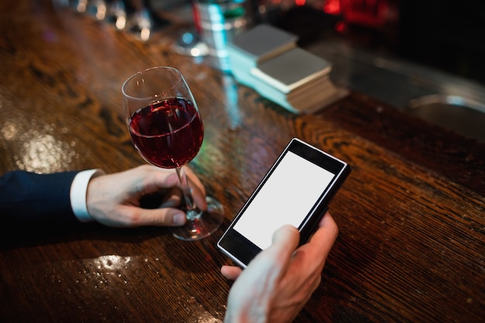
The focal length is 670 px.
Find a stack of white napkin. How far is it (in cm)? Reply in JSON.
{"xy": [281, 69], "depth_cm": 89.1}
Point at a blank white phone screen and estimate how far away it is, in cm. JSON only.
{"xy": [283, 199], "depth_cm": 65.0}
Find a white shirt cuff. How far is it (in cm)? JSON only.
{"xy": [81, 194], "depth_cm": 73.2}
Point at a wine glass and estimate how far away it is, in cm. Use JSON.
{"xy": [170, 136], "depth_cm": 64.5}
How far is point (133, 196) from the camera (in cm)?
72.5
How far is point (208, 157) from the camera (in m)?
0.828
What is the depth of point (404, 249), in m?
0.669
